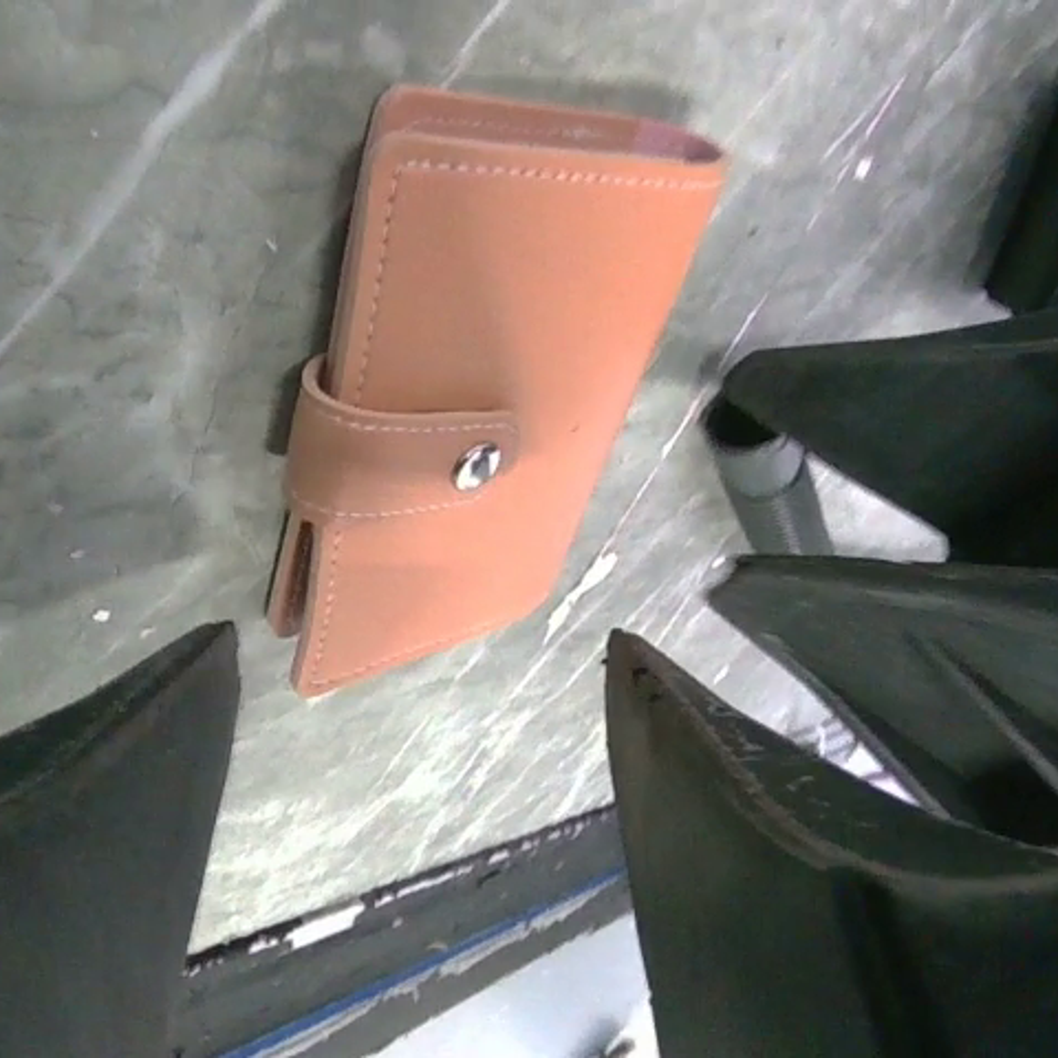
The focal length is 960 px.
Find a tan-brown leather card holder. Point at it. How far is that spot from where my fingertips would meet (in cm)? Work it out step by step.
Where the fingertips would meet: pixel (418, 647), depth ≈ 14.9 cm
Tan-brown leather card holder: pixel (527, 219), depth ≈ 14.5 cm
Ahead = object depth - fingertip depth = 14.5 - 14.9 = -0.4 cm
Right of the fingertips ≈ 1.7 cm
Down from the fingertips ≈ -6.6 cm
Total distance = √(ahead² + right² + down²) = √((-0.4)² + 1.7² + (-6.6)²) = 6.8 cm
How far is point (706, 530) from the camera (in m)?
0.31
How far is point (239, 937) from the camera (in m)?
0.27
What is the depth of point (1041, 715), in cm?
17.5
